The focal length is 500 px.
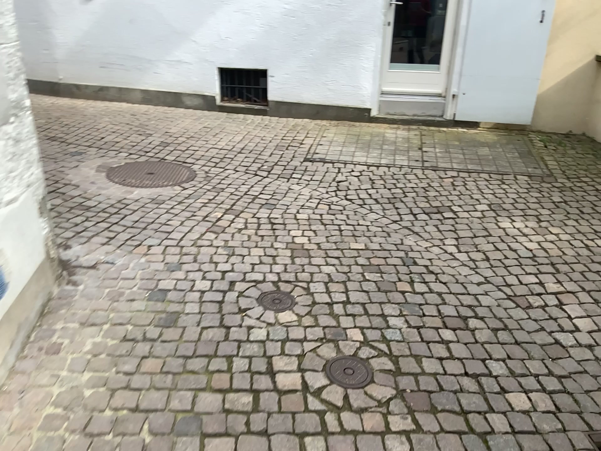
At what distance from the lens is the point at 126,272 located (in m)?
2.71

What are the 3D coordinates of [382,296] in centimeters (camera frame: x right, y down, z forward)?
(46, 37, 263)

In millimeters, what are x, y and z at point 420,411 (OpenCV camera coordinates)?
(472, 701, 1892)

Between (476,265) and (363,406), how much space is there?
1431 millimetres

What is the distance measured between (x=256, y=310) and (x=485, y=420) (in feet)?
3.68

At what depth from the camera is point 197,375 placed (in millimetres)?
2006

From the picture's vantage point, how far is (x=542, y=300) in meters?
2.65

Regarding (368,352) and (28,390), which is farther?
(368,352)

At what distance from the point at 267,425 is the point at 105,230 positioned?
1.89 meters

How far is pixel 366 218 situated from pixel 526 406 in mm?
1830

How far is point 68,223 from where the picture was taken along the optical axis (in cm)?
323

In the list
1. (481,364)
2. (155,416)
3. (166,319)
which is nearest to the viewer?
(155,416)

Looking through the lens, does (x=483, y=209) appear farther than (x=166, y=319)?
Yes

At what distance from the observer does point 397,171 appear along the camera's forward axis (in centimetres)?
450

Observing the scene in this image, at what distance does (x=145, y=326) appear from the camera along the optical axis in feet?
7.49

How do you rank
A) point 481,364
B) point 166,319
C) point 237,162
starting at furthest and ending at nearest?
point 237,162, point 166,319, point 481,364

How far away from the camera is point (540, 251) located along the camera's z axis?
3.15m

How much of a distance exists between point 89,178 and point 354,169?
2.28 meters

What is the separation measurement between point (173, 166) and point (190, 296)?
2.23 meters

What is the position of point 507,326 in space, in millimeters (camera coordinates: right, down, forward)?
(1028, 489, 2428)

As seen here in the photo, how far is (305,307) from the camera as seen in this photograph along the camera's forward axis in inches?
98.0

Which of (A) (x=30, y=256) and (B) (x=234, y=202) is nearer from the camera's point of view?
(A) (x=30, y=256)

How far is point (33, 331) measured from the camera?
219 centimetres
